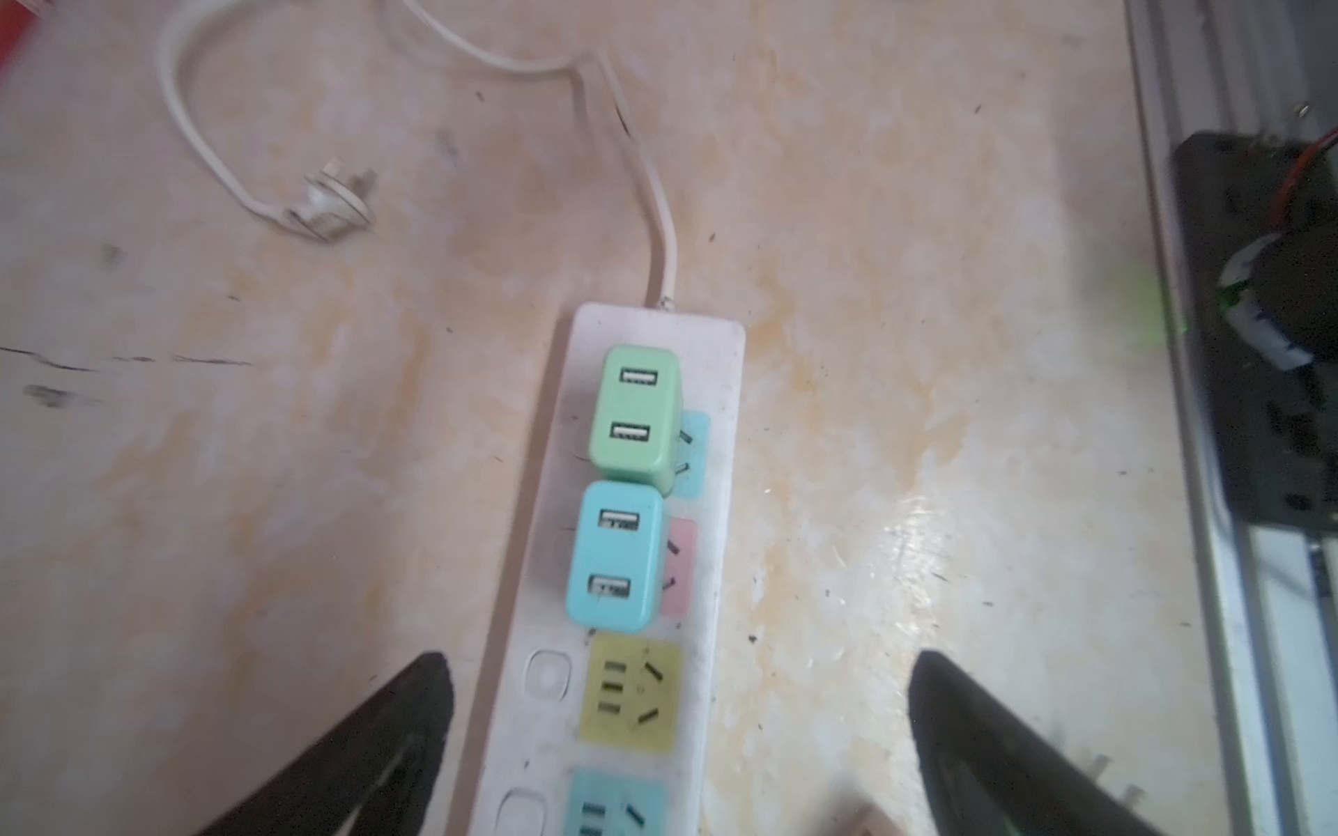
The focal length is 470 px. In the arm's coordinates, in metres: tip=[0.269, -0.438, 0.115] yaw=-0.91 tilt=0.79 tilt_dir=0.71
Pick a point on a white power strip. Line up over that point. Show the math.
White power strip: at (541, 756)
Going straight down, the gripper lands at: (687, 633)
Error right in the picture ≈ -0.052 m
Error up in the picture ≈ -0.037 m
Picture right, in the arm's axes = (cos(yaw), sin(yaw)) = (cos(-0.91), sin(-0.91)) = (0.614, -0.790)
Picture up, in the arm's axes = (-sin(yaw), cos(yaw)) = (0.790, 0.614)
Move = error right · picture right + error up · picture up = -0.052 · (0.614, -0.790) + (-0.037) · (0.790, 0.614) = (-0.061, 0.018) m
Target = tip + move = (0.269, -0.438) + (-0.061, 0.018) = (0.208, -0.420) m
Length of the move = √((-0.061)² + 0.018²) = 0.064 m
Lined up before the move (within 0.02 m)? 0.064 ≥ 0.02, so no
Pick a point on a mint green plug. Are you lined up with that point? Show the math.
Mint green plug: at (638, 405)
Going straight down, the gripper lands at: (687, 633)
Error right in the picture ≈ -0.014 m
Error up in the picture ≈ 0.069 m
Picture right, in the arm's axes = (cos(yaw), sin(yaw)) = (cos(-0.91), sin(-0.91)) = (0.614, -0.790)
Picture up, in the arm's axes = (-sin(yaw), cos(yaw)) = (0.790, 0.614)
Move = error right · picture right + error up · picture up = -0.014 · (0.614, -0.790) + 0.069 · (0.790, 0.614) = (0.046, 0.053) m
Target = tip + move = (0.269, -0.438) + (0.046, 0.053) = (0.315, -0.385) m
Length of the move = √(0.046² + 0.053²) = 0.070 m
Lined up (within 0.02 m)? 0.070 ≥ 0.02, so no
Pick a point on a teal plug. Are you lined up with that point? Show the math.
Teal plug: at (615, 579)
Going straight down, the gripper lands at: (687, 633)
Error right in the picture ≈ -0.020 m
Error up in the picture ≈ 0.018 m
Picture right, in the arm's axes = (cos(yaw), sin(yaw)) = (cos(-0.91), sin(-0.91)) = (0.614, -0.790)
Picture up, in the arm's axes = (-sin(yaw), cos(yaw)) = (0.790, 0.614)
Move = error right · picture right + error up · picture up = -0.020 · (0.614, -0.790) + 0.018 · (0.790, 0.614) = (0.002, 0.027) m
Target = tip + move = (0.269, -0.438) + (0.002, 0.027) = (0.271, -0.411) m
Length of the move = √(0.002² + 0.027²) = 0.027 m
Lined up (within 0.02 m)? 0.027 ≥ 0.02, so no
